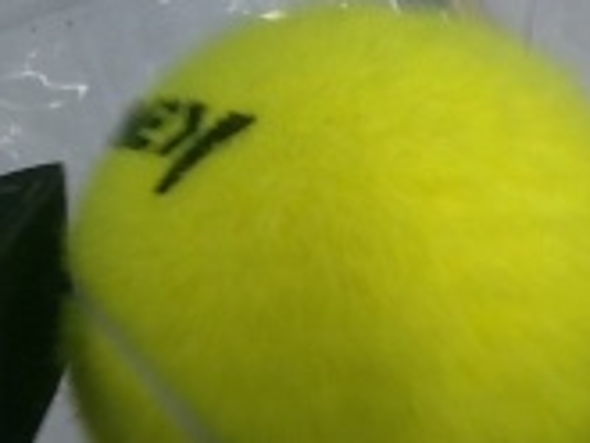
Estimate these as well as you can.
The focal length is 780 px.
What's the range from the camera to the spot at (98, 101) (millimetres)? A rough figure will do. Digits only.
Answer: 318
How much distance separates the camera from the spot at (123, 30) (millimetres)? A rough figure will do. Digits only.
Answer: 327
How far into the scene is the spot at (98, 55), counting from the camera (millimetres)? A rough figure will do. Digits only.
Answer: 324
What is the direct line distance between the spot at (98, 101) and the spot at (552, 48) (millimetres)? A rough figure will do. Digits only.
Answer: 188
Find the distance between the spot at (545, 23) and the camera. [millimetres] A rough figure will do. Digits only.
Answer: 326
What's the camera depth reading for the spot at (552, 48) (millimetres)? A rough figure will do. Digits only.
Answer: 322
